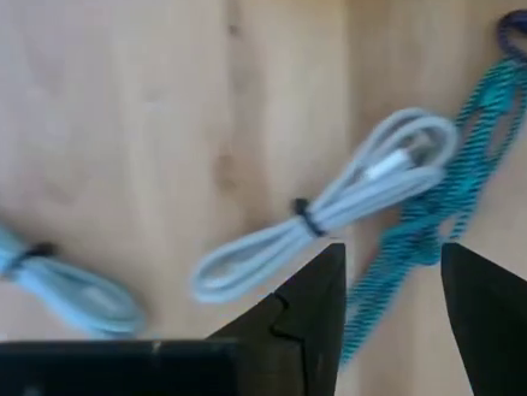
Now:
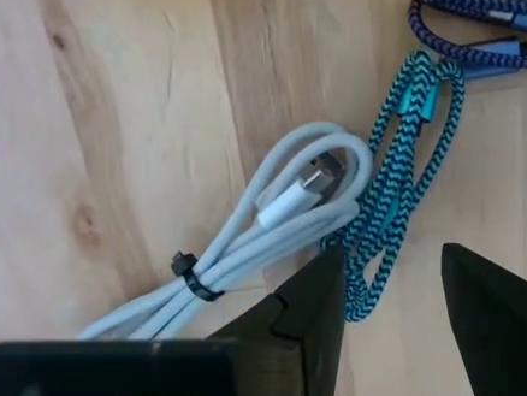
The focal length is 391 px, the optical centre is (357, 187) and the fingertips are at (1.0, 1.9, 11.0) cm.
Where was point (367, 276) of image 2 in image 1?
[442, 232]
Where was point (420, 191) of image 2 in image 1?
[491, 168]
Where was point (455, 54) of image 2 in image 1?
out of view
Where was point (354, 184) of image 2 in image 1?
[441, 155]
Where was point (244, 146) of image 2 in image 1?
[356, 119]
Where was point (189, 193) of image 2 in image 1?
[307, 152]
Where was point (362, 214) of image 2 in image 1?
[442, 186]
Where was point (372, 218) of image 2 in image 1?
[449, 189]
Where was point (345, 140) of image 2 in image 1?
[438, 121]
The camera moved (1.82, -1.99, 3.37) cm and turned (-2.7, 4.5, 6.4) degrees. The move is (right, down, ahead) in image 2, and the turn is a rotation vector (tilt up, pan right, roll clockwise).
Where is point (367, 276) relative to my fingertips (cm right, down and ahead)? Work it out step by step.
Match in image 1: (442, 232)
Lens distortion: small
Without the rotation = (442, 232) rotated by (2.7, -4.5, -6.4) degrees = (413, 205)
Shift in y = 205 - 276 = -71 px
Pixels from centre = 205 - 187 = 18 px
Depth = (focal length * move down - pixels from centre * move ahead) / shift = (391 * (-1.99) - 18 * 3.37) / (-71) = (-778.09 - 60.66) / (-71) = -838.75 / (-71) = 11.8 cm
Right of the camera = (x - centre x) * depth / focal length = (367 - 357) * 11.8 / 391 = 0.3 cm
Down from the camera = (y - centre y) * depth / focal length = (276 - 187) * 11.8 / 391 = 2.7 cm
Offset = (right, down, depth) - fingertips = (0.3, 2.7, 11.8) - (1.0, 1.9, 11.0) = (-0.7, 0.8, 0.8) cm
Would the fingertips close on that exact spot? maybe
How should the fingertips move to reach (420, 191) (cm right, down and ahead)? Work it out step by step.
Match in image 1: (491, 168)
Lens distortion: small
Without the rotation = (491, 168) rotated by (2.7, -4.5, -6.4) degrees = (454, 137)
Shift in y = 137 - 191 = -54 px
Pixels from centre = 137 - 187 = -50 px
Depth = (focal length * move down - pixels from centre * move ahead) / shift = (391 * (-1.99) - (-50) * 3.37) / (-54) = (-778.09 - (-168.5)) / (-54) = -609.59 / (-54) = 11.3 cm
Right of the camera = (x - centre x) * depth / focal length = (420 - 357) * 11.3 / 391 = 1.8 cm
Down from the camera = (y - centre y) * depth / focal length = (191 - 187) * 11.3 / 391 = 0.1 cm
Offset = (right, down, depth) - fingertips = (1.8, 0.1, 11.3) - (1.0, 1.9, 11.0) = (0.8, -1.8, 0.3) cm
Would the fingertips close on that exact spot? maybe
